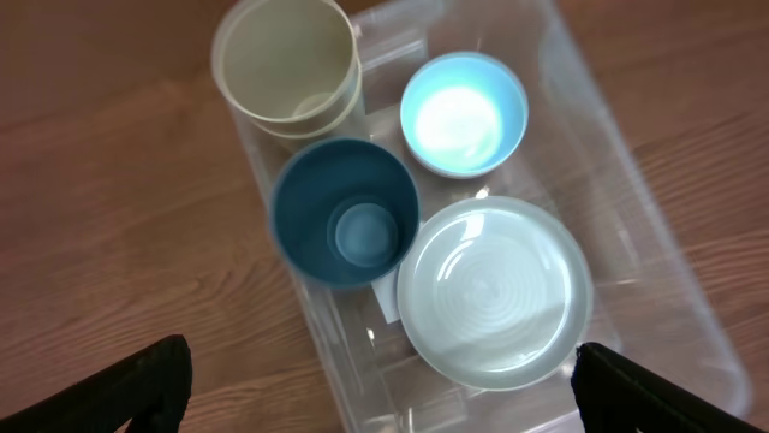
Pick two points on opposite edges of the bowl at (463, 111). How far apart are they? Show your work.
Actual size ≈ 12.2 cm
Opposite edges: (400, 115), (528, 115)
Size in the image = 528 − 400 = 128 px
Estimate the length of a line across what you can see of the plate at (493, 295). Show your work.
Actual size ≈ 19.0 cm
Opposite edges: (449, 379), (542, 209)
Size in the image = √((542 − 449)² + (379 − 209)²) = 194 px
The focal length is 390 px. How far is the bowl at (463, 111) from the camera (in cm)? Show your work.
Depth = focal length × actual size ÷ size in the image = 390 × 12.2 ÷ 128 = 37.2 cm
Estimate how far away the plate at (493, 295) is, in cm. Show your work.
Depth = focal length × actual size ÷ size in the image = 390 × 19.0 ÷ 194 = 38.2 cm
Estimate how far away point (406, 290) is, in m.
0.397
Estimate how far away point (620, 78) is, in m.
0.439
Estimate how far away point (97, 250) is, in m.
0.455
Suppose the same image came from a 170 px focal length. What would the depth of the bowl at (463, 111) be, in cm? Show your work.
Depth = focal length × actual size ÷ size in the image = 170 × 12.2 ÷ 128 = 16.2 cm
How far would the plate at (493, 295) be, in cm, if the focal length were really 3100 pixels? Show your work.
Depth = focal length × actual size ÷ size in the image = 3100 × 19.0 ÷ 194 = 303.6 cm
